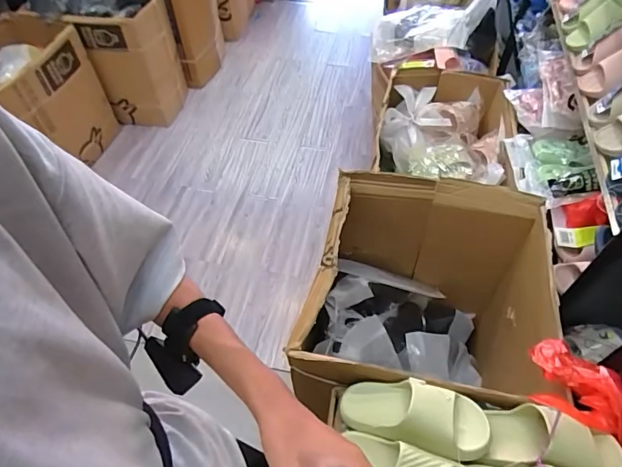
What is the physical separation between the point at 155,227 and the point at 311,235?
1.639 m

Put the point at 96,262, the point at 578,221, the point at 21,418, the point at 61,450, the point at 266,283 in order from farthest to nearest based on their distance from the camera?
the point at 266,283
the point at 578,221
the point at 96,262
the point at 61,450
the point at 21,418

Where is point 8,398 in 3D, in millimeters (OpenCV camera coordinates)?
(-164, 90, 232)

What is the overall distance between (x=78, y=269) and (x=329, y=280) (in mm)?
589

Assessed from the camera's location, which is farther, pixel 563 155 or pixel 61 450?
pixel 563 155

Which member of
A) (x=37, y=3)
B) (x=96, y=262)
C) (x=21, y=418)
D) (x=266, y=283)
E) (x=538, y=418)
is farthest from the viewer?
(x=37, y=3)

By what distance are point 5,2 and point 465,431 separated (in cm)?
263.1

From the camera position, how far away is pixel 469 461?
0.643 metres

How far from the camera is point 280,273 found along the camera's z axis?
1.929 m

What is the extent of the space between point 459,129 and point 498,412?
3.612 feet

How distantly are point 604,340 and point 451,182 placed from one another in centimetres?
47.3

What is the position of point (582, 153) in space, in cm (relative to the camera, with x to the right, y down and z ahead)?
(75.4, -22.1, 119.3)

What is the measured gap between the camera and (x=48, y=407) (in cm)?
26.4

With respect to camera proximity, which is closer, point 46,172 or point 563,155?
point 46,172

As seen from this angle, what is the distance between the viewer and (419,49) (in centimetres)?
184.6

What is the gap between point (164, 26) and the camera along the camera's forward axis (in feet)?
7.693

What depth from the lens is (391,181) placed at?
106.3 cm

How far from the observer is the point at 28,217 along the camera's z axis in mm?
277

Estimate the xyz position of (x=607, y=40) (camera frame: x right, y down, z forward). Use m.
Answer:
(0.727, -0.474, 1.054)

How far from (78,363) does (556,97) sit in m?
1.342

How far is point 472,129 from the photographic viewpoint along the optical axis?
161.0cm

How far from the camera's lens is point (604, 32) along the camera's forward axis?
3.547 feet
